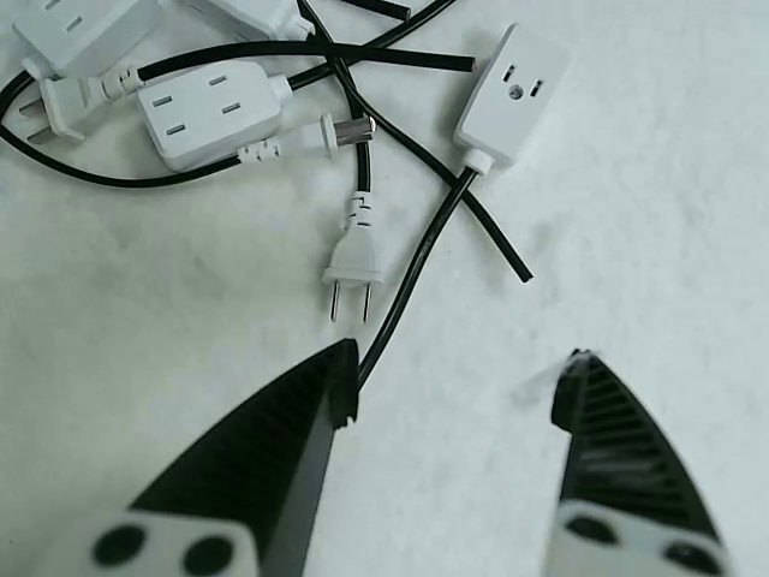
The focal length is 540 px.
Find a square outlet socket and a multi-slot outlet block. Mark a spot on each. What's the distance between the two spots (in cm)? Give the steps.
Square outlet socket: at (511, 82), depth ≈ 20.7 cm
Multi-slot outlet block: at (210, 111), depth ≈ 20.1 cm
Difference in the image plane ≈ 11.3 cm
Depth difference = 20.7 - 20.1 = 0.6 cm
Distance = √(difference in the image plane² + depth difference²) = √(11.3² + 0.6²) = 11.3 cm
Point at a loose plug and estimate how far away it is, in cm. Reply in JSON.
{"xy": [355, 257], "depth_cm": 21.4}
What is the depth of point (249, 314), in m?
0.213
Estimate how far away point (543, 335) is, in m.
0.218
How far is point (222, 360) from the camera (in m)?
0.211
